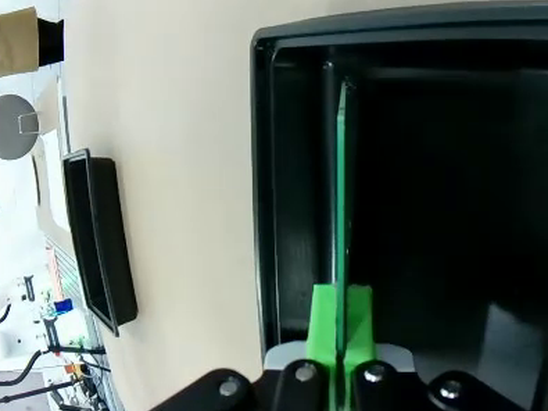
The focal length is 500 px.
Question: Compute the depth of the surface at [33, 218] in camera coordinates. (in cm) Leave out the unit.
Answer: 266.4

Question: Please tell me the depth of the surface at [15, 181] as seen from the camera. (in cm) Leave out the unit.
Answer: 261.5

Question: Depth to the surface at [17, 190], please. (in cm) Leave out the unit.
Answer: 261.8

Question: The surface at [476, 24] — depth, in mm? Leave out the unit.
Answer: 107

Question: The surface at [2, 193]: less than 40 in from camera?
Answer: No.

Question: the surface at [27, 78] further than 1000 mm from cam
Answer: Yes.

